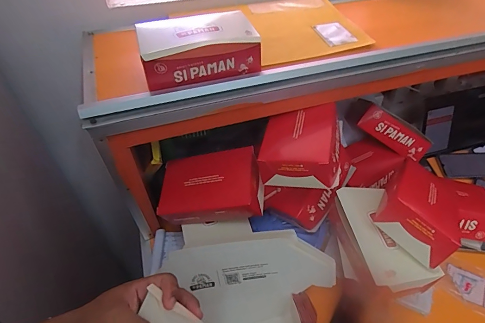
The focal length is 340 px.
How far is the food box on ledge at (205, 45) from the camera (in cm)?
53.9
